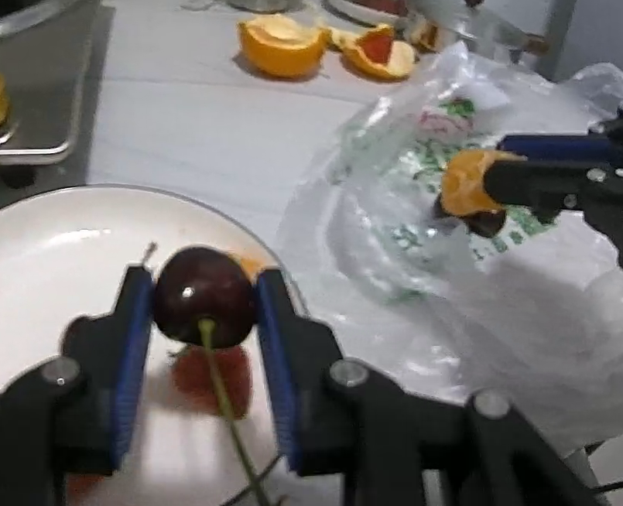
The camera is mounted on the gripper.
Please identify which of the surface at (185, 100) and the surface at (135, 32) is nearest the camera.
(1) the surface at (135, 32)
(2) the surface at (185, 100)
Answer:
2
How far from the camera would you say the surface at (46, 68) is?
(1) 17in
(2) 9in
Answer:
2
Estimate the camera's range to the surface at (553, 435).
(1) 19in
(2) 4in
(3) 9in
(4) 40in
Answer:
3
